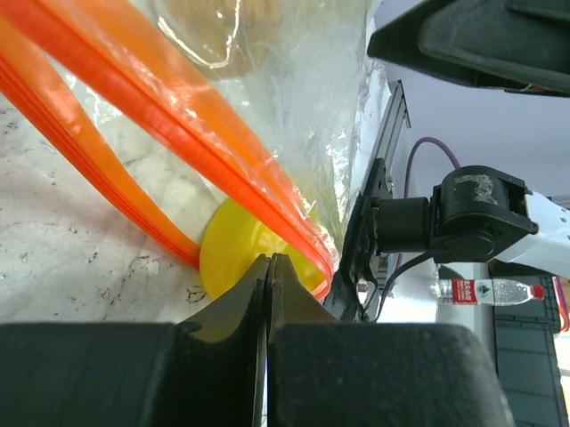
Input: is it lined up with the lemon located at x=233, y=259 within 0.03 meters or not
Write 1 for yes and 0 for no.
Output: 1
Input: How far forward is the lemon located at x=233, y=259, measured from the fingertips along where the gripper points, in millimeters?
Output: 5 millimeters
